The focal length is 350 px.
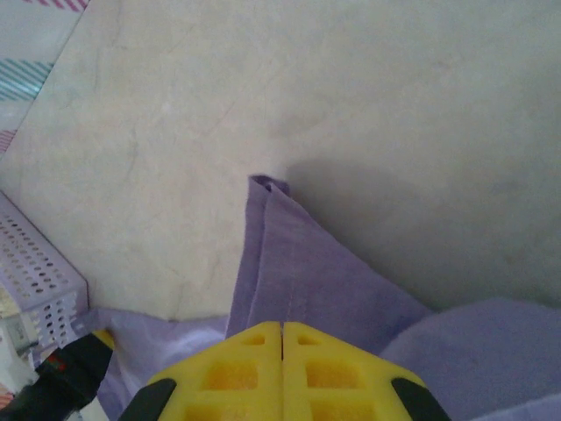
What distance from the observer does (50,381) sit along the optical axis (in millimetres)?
367

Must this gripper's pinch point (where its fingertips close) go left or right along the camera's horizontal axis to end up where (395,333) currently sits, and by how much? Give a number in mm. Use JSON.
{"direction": "right", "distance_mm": 64}

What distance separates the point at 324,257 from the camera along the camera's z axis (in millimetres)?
199

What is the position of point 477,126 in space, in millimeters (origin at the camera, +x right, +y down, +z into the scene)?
(89, -38, 152)

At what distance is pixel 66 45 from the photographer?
343 mm

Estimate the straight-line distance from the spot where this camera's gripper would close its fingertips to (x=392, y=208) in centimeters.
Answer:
11.7

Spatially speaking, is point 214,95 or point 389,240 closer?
point 389,240

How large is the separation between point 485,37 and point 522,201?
0.072m

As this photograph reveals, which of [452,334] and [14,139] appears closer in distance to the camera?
[452,334]

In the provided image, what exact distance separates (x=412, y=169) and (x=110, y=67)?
278mm

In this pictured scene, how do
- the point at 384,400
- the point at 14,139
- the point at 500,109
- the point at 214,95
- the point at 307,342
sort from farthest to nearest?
the point at 14,139, the point at 214,95, the point at 500,109, the point at 307,342, the point at 384,400

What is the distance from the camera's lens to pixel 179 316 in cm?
34.7

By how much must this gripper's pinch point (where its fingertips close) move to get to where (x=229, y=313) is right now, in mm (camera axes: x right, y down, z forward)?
(-40, 48, 188)

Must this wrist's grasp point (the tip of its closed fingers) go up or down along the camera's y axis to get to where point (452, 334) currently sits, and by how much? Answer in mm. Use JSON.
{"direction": "down", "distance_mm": 26}

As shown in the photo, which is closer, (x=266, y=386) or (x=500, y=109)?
(x=266, y=386)

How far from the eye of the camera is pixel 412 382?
61 mm

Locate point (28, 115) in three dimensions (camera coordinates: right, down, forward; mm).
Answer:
(-322, -125, 443)

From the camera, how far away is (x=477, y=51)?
145mm

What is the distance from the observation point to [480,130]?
0.497ft

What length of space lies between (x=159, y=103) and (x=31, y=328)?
34.5cm

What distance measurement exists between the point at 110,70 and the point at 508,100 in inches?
12.15

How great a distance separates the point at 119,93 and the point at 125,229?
0.458ft

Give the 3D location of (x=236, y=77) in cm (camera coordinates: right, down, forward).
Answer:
(-2.6, -8.8, 22.5)

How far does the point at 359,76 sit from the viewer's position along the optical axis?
0.582 ft

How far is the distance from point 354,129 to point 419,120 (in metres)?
0.034

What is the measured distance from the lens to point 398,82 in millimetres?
167

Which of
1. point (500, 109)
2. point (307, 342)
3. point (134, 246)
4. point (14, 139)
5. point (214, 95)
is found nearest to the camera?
point (307, 342)
